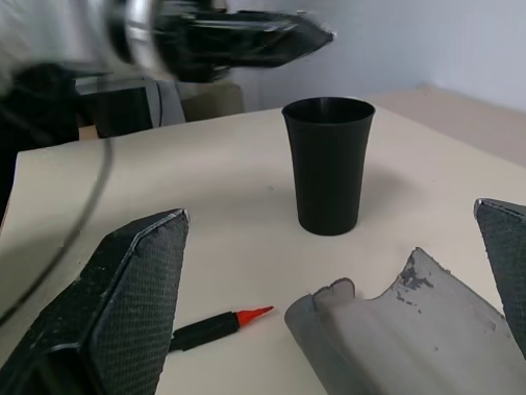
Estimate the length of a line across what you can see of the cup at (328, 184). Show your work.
Physical size ≈ 12.8 cm
Edges: (328, 98), (328, 235)
Apparent size = 235 − 98 = 137 px
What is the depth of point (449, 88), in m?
0.83
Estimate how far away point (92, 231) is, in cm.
40.4
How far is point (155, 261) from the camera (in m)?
0.08
